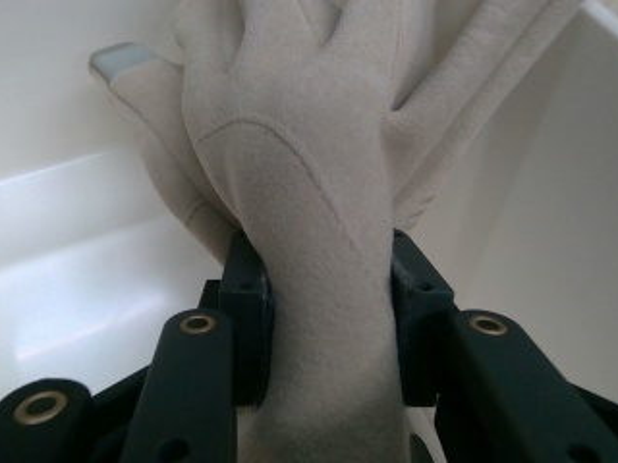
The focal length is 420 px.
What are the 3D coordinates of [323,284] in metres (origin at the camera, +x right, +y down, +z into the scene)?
(0.003, 0.010, 0.082)

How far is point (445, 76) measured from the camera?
0.101 m

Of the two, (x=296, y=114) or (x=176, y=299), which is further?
(x=176, y=299)

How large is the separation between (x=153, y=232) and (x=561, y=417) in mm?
188

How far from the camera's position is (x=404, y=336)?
0.082m

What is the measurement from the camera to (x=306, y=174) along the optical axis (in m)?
0.084

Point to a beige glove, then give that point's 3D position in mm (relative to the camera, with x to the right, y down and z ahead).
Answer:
(306, 193), at (-1, -8, 84)

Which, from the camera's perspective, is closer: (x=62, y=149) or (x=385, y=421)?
(x=385, y=421)

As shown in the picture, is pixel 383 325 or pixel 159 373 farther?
pixel 383 325

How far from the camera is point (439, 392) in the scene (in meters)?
0.081

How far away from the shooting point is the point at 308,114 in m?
0.086

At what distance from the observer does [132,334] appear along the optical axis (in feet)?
0.594

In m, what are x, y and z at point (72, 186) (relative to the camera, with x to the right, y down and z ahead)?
(-0.121, -0.023, 0.206)

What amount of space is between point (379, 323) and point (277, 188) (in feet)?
0.109

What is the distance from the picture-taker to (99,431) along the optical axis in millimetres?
62

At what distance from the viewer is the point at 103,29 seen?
16.9 centimetres

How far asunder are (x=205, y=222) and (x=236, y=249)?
0.027 meters
